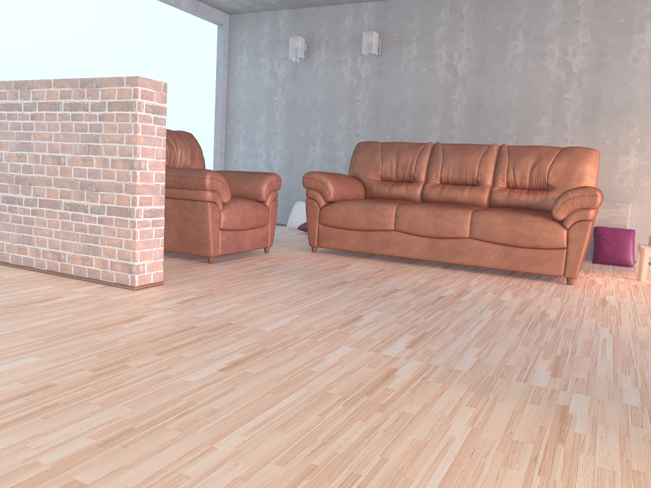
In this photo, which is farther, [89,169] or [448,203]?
[448,203]

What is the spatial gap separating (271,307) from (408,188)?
2442 millimetres

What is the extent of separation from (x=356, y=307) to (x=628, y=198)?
3510mm

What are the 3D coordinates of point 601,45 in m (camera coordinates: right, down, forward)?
(2.47, -1.77, 5.03)

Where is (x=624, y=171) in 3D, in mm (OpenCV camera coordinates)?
(2672, -650, 5036)

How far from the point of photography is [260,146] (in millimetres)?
6736

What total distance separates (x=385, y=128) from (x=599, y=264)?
250cm

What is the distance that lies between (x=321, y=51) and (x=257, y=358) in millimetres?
5035

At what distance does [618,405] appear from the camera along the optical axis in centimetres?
169

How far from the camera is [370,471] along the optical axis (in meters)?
1.23

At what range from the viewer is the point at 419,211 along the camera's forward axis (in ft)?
13.5

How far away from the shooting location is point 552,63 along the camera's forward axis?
5226mm

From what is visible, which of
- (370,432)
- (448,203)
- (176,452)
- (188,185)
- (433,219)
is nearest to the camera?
(176,452)

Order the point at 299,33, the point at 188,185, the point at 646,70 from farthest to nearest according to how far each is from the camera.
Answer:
the point at 299,33
the point at 646,70
the point at 188,185

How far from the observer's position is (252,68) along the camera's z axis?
6.70 meters

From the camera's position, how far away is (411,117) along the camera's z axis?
5.87 m

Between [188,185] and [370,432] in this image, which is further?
[188,185]

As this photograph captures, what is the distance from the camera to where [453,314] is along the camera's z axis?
272cm

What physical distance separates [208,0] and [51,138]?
385 cm

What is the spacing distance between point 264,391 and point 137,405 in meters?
0.35

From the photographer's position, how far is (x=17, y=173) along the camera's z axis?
319cm

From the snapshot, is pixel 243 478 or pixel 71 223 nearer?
pixel 243 478

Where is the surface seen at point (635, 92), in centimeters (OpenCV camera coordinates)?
(272, -133, 495)
